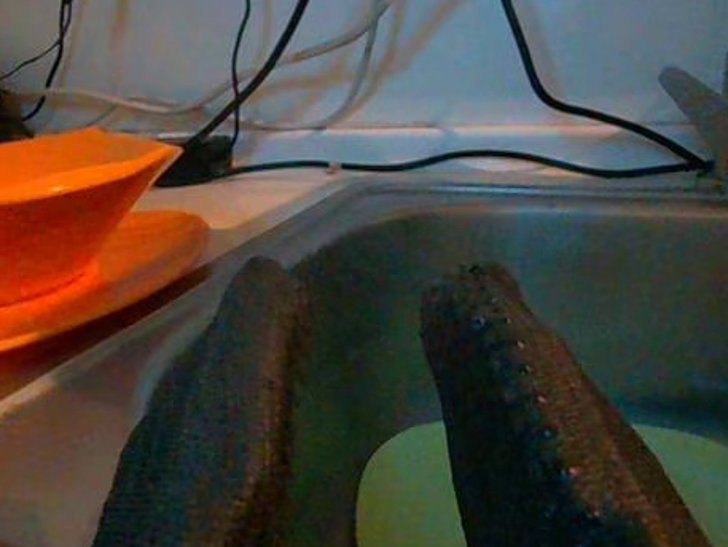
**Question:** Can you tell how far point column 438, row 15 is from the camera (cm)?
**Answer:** About 50.5cm from the camera.

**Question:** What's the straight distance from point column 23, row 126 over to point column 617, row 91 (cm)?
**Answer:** Best guess: 60.2cm.

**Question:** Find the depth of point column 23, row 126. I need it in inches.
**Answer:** That's 26.5in.

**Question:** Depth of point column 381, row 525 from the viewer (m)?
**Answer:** It's 0.376m away.

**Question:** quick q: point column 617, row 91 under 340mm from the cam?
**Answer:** no

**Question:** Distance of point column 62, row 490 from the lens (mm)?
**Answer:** The depth is 162mm.

